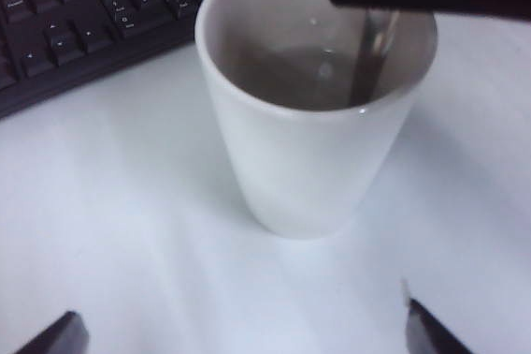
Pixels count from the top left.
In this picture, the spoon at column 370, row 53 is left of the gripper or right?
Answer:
Right!
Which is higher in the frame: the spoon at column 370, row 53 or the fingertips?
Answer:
The spoon at column 370, row 53.
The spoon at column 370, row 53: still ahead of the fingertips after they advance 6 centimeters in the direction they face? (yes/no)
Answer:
Yes.
